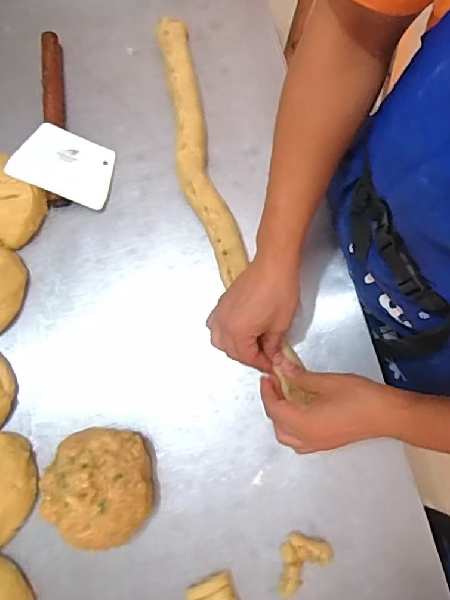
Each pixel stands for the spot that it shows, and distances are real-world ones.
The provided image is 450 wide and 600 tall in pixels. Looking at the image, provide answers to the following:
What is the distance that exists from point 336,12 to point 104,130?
1.324 feet

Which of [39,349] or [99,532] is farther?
[39,349]

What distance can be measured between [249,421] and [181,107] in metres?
0.429

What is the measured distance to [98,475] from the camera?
53.0 centimetres

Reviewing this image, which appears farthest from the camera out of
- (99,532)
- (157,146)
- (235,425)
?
(157,146)

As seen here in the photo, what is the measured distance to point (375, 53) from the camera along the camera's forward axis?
39.1 cm

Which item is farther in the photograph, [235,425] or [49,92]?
[49,92]

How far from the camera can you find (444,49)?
0.293 meters

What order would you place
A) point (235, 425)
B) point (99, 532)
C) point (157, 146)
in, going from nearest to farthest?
point (99, 532)
point (235, 425)
point (157, 146)

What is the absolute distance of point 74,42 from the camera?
2.294 ft

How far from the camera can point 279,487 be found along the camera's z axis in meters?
0.578

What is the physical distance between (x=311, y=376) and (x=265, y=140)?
335mm

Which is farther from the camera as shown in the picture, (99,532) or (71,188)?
(71,188)

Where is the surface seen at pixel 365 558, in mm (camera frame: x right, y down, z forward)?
(162, 288, 565)

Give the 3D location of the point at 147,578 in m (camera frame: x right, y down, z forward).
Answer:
(-0.085, 0.307, 0.573)

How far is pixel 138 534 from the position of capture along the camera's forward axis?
1.901ft

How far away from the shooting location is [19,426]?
0.615 meters

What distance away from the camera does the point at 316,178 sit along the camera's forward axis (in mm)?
457

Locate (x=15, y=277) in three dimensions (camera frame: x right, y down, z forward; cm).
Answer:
(-26.4, -3.4, 61.6)

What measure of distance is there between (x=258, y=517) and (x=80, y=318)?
1.074 ft

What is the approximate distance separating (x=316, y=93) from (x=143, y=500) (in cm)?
46.1

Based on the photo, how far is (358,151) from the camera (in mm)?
478

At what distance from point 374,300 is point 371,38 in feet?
0.881
